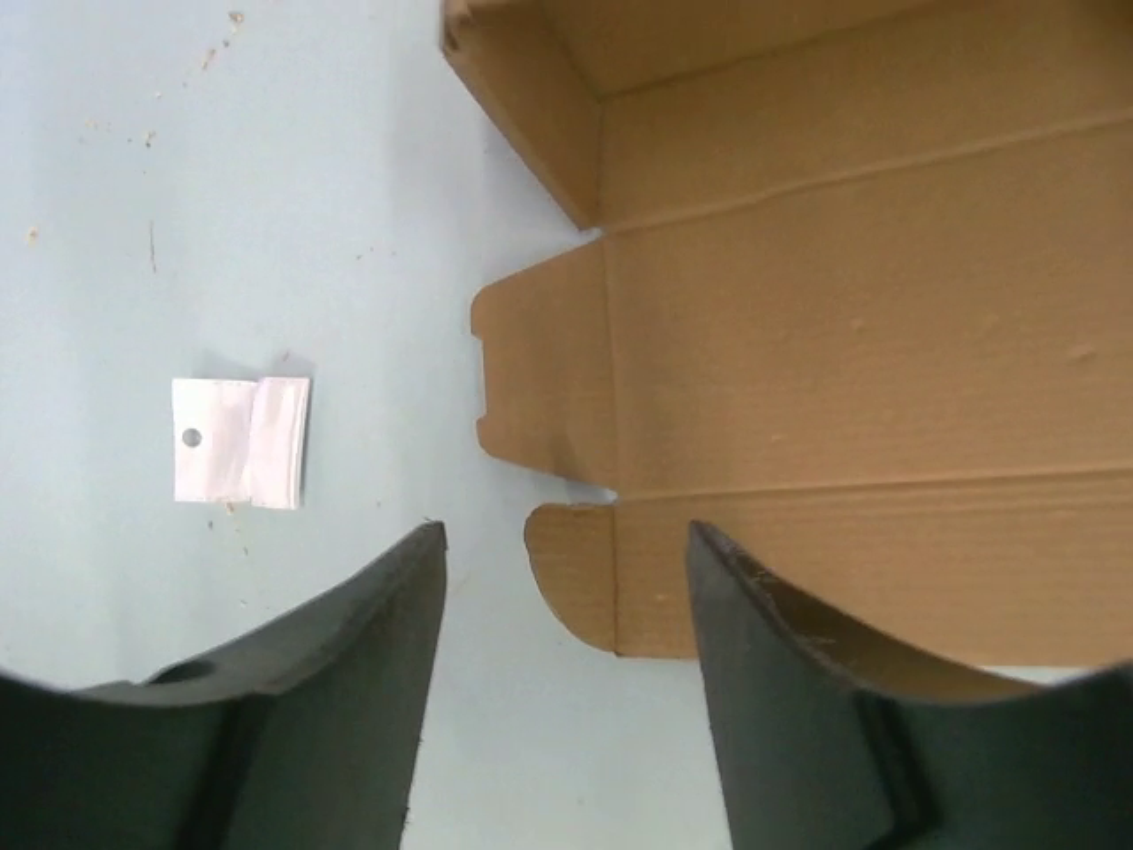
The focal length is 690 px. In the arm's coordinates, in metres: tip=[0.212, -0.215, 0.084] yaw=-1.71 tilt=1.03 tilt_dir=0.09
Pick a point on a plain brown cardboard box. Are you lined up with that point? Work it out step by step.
Plain brown cardboard box: at (840, 337)
Going straight down, the gripper lands at: (640, 514)
Offset right in the picture ≈ 0.060 m
Offset up in the picture ≈ 0.049 m
Picture right, in the arm's axes = (cos(yaw), sin(yaw)) = (cos(-1.71), sin(-1.71)) = (-0.139, -0.990)
Picture up, in the arm's axes = (-sin(yaw), cos(yaw)) = (0.990, -0.139)
Move = offset right × picture right + offset up × picture up = 0.060 × (-0.139, -0.990) + 0.049 × (0.990, -0.139) = (0.040, -0.066) m
New position = tip + move = (0.212, -0.215) + (0.040, -0.066) = (0.252, -0.281) m
Length of the move = √(0.040² + (-0.066)²) = 0.077 m
Lined up (within 0.02 m)? 0.077 ≥ 0.02, so no
